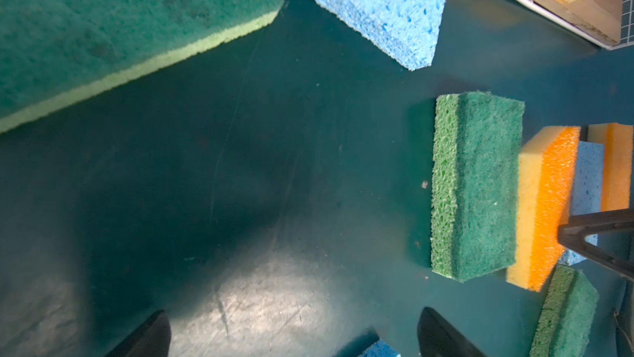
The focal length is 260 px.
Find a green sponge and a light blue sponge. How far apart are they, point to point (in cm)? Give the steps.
Green sponge: at (476, 147), depth ≈ 15.8 cm
Light blue sponge: at (590, 157), depth ≈ 26.3 cm
Offset across the image ≈ 19.3 cm
Depth offset = 26.3 − 15.8 = 10.5 cm
Distance = √(offset across the image² + depth offset²) = √(19.3² + 10.5²) = 22.0 cm
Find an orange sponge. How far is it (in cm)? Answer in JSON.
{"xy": [547, 158], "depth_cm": 18.3}
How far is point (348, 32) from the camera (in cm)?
13.6
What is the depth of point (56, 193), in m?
0.087
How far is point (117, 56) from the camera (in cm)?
7.8
